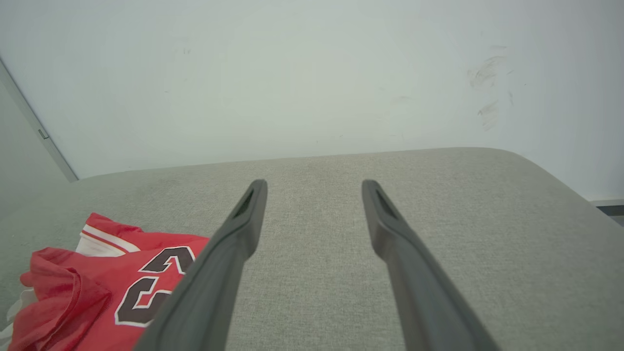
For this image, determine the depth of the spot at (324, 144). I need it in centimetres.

69.7 cm

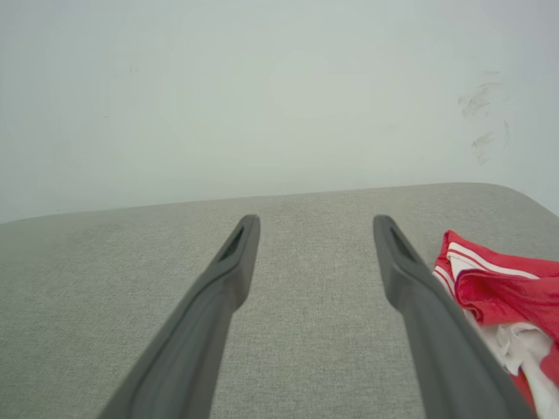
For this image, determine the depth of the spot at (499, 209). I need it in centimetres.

38.0 cm

